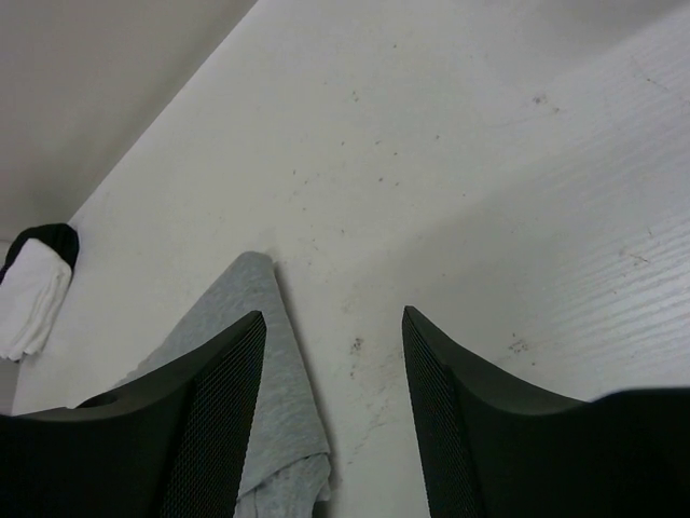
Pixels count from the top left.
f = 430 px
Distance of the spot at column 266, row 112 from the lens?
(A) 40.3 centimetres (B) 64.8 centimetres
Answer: (A) 40.3 centimetres
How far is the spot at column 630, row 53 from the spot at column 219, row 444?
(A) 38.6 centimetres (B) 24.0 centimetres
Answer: (B) 24.0 centimetres
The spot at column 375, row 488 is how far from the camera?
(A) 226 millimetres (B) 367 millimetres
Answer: (A) 226 millimetres
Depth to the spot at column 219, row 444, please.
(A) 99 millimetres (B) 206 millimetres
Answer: (A) 99 millimetres
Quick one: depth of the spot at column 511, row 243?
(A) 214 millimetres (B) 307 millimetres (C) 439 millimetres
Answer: (A) 214 millimetres
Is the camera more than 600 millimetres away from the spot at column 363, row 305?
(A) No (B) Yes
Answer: (A) No
